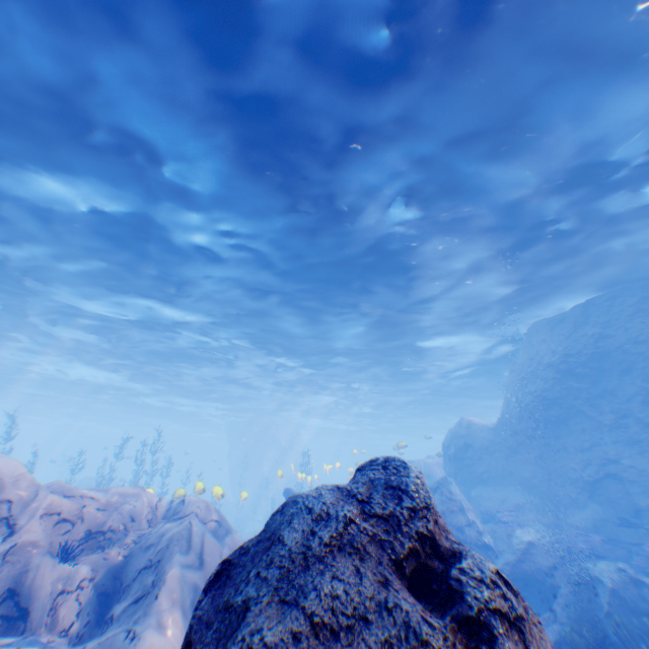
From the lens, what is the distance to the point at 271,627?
1.60 meters

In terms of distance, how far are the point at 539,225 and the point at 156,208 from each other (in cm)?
1297

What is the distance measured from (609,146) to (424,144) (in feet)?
15.8

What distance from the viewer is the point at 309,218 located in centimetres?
1109

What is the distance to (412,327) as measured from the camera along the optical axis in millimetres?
18281

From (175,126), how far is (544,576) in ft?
59.0

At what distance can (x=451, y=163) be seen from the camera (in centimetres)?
905

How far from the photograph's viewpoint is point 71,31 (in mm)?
6641

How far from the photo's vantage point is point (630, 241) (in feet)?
38.1

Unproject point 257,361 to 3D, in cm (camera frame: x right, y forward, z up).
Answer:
(-505, 2430, -277)

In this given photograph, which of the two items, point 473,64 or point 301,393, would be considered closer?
point 473,64

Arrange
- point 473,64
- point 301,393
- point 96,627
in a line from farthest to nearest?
point 301,393, point 473,64, point 96,627

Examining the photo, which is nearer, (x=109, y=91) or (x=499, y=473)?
(x=109, y=91)

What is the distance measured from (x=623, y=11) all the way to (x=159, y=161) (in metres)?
10.9

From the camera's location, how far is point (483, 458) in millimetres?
17156

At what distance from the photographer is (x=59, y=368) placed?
27484mm

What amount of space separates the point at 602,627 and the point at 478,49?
1409cm

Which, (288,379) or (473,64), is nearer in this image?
(473,64)

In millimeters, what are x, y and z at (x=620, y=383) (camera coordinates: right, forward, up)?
(12817, 14070, -2572)

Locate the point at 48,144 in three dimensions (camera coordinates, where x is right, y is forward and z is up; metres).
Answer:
(-7.59, 8.91, 4.94)

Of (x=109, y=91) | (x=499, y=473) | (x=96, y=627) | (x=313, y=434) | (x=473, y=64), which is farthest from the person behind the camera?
(x=313, y=434)

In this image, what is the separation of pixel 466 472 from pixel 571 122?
53.9ft

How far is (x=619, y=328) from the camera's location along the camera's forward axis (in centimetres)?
1410
